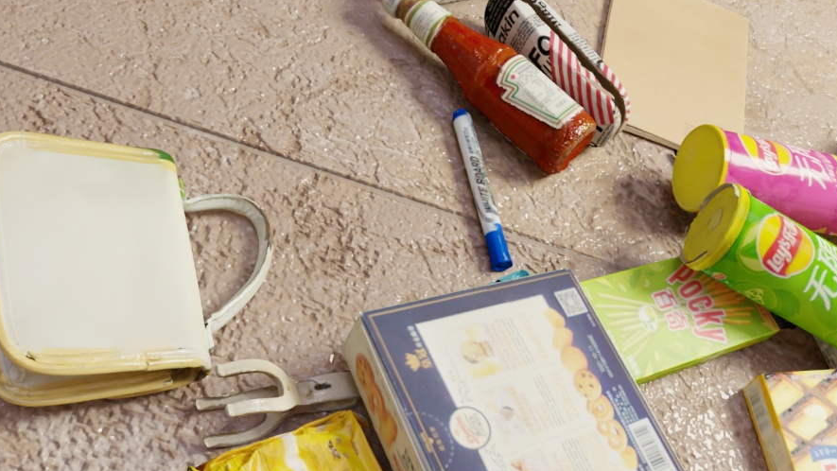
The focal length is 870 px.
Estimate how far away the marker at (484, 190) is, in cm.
67.9
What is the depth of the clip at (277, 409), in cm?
54.1
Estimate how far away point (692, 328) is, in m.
0.657
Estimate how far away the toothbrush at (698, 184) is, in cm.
73.8
